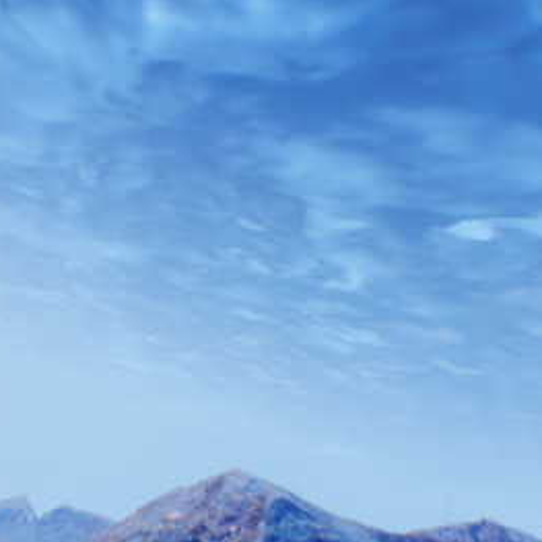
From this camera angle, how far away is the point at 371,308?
22902mm

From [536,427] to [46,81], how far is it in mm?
27367

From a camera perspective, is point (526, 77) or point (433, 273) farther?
point (433, 273)

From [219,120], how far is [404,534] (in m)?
10.3

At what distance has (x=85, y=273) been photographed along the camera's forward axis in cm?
2749

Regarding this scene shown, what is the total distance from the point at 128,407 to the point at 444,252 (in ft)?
199

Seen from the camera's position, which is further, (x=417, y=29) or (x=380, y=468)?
(x=380, y=468)

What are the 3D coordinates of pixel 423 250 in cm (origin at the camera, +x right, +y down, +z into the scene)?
(379, -41, 1799)

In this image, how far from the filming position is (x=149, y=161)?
55.6 ft

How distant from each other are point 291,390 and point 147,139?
25.9m

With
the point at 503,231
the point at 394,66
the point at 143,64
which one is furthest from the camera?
the point at 503,231

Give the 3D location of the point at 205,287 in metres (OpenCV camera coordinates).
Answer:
(-2.66, 0.73, 25.28)

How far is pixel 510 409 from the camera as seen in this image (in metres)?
30.5

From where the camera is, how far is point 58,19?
12.6m

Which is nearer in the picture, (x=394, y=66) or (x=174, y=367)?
(x=394, y=66)

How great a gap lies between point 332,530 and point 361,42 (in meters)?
8.68

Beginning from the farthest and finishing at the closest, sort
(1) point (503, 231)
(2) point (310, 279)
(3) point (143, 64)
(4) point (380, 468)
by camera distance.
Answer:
(4) point (380, 468), (2) point (310, 279), (1) point (503, 231), (3) point (143, 64)

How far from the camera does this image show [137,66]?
44.0 ft

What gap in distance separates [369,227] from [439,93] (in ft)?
18.3

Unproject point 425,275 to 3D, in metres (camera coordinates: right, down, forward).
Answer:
(4.16, 0.24, 19.39)

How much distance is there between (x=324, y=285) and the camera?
2201 centimetres

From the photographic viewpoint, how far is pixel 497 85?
11814 mm

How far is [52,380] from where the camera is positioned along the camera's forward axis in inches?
2686
